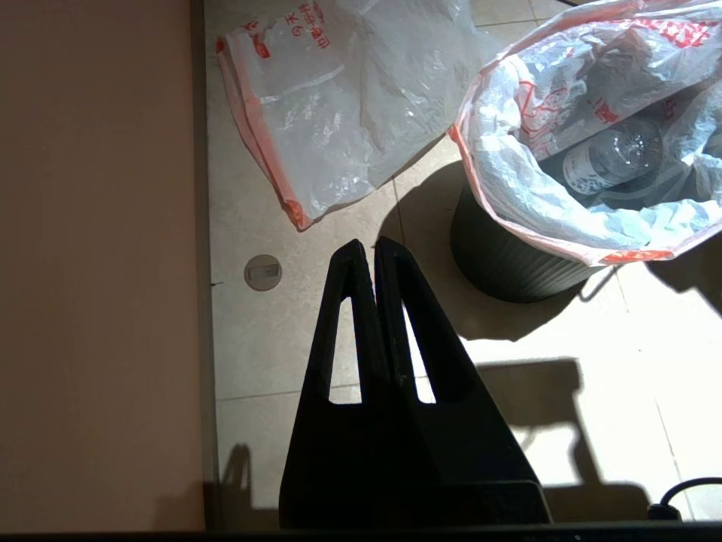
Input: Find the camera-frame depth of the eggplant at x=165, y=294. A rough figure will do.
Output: Can't see any eggplant.
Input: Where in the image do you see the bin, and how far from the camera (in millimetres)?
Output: x=507, y=260, 625 millimeters
